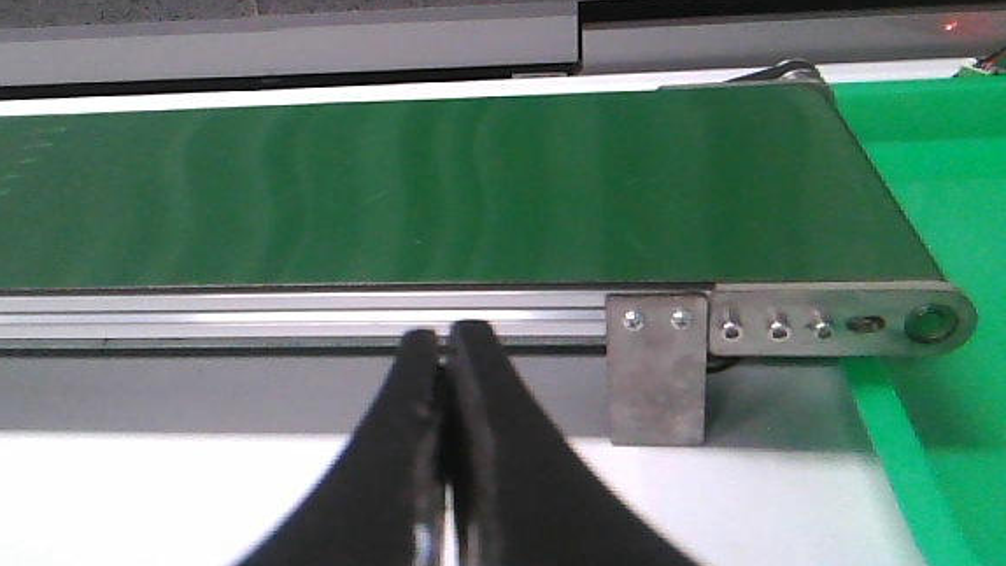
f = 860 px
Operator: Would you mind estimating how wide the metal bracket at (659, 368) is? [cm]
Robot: The metal bracket at (659, 368): about 3.3 cm.
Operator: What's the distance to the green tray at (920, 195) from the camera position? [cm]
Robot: Roughly 42.6 cm from the viewpoint.
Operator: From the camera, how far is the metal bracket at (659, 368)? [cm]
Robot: 29.6 cm or so.
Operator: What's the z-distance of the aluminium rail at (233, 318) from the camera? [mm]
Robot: That's 311 mm.
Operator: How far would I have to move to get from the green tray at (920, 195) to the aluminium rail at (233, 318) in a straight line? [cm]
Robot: It's about 33.3 cm.
